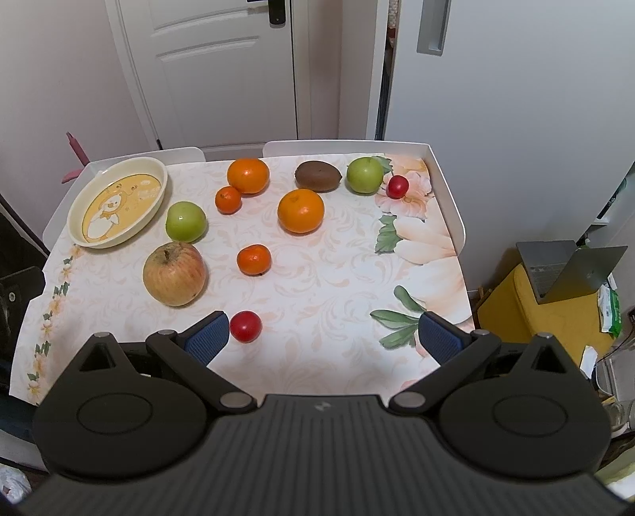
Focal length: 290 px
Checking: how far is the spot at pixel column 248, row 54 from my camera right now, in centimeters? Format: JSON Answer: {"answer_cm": 103.9}
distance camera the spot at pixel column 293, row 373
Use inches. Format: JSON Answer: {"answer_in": 10.8}
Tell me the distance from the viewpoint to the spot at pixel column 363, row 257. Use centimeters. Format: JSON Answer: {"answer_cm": 35.7}
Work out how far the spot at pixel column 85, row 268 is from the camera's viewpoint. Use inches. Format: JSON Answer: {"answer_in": 13.5}
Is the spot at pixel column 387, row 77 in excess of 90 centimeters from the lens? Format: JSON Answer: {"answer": false}
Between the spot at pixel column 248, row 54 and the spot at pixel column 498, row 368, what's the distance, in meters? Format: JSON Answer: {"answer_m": 1.329}
